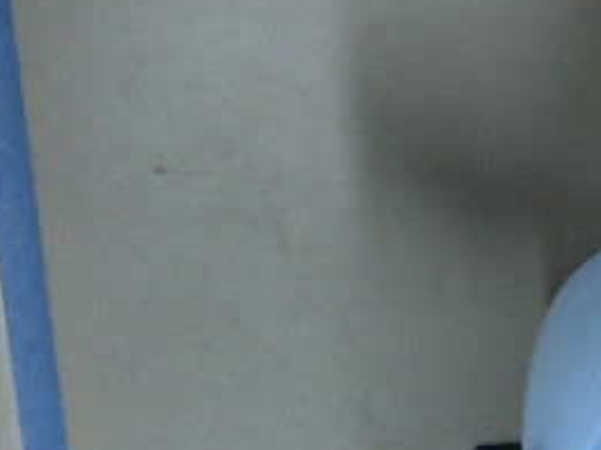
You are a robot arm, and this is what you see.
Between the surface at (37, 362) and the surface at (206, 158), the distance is six centimetres.
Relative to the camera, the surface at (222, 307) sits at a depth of twenty-four centimetres.
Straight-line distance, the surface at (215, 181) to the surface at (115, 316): four centimetres.
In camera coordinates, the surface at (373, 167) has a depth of twenty-three centimetres.
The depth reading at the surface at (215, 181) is twenty-three centimetres.
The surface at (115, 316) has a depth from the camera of twenty-four centimetres.
